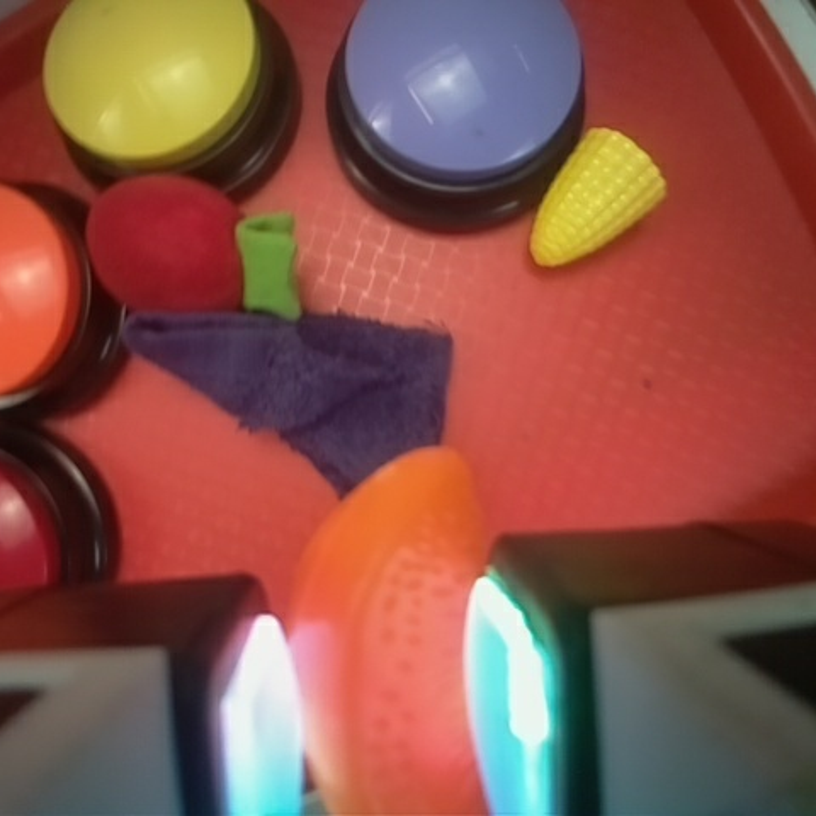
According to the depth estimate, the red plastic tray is 19.5 cm from the camera.
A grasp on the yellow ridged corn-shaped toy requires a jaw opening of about 2.7 cm.
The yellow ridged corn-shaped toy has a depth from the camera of 16.7 cm.
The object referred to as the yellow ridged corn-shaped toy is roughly 4.4 cm long.
